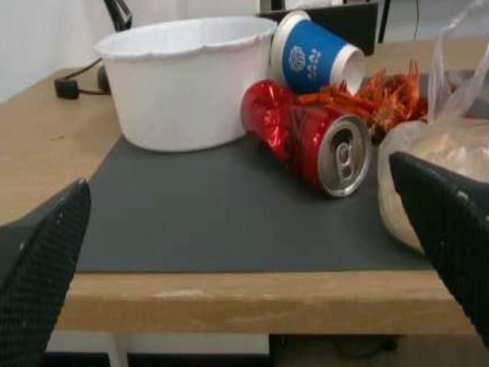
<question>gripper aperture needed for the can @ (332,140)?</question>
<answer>6.4cm</answer>
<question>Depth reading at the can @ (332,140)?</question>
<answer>29.0cm</answer>
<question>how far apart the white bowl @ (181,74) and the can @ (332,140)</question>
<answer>15.6cm</answer>
